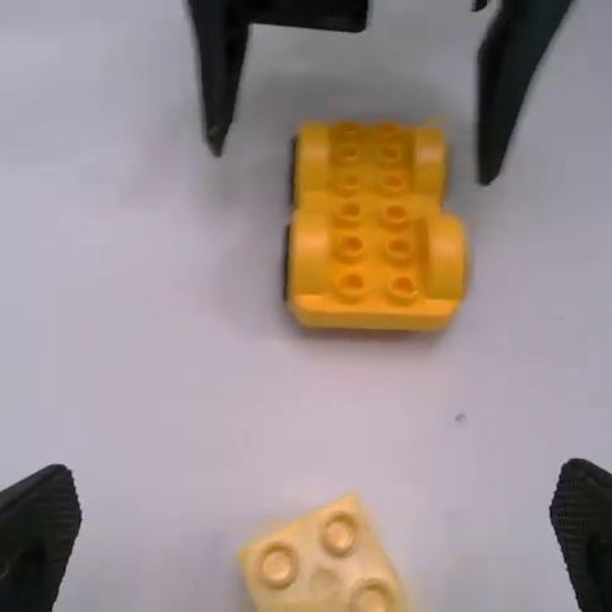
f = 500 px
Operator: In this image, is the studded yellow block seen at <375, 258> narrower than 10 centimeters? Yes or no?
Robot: Yes
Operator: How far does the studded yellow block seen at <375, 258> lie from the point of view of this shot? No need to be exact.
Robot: About 17 centimeters.
